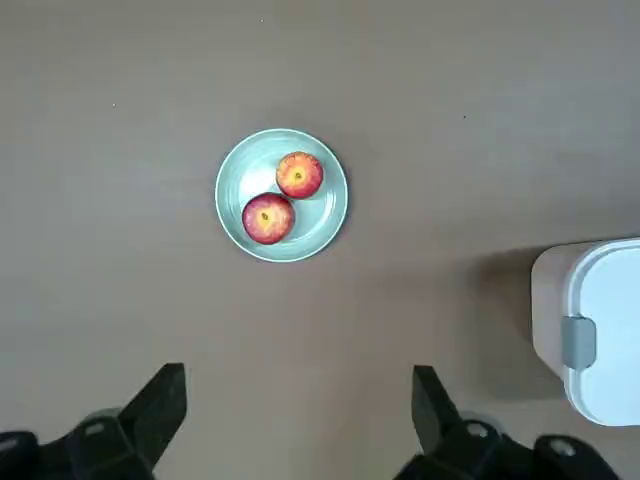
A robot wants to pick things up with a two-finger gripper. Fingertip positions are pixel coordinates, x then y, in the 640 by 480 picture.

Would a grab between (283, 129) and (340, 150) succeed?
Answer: No

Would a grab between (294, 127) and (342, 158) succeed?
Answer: No

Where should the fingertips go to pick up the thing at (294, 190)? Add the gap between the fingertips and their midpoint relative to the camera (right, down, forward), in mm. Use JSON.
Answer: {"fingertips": [[273, 177], [328, 176]], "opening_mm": 80, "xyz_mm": [-30, -100, 566]}

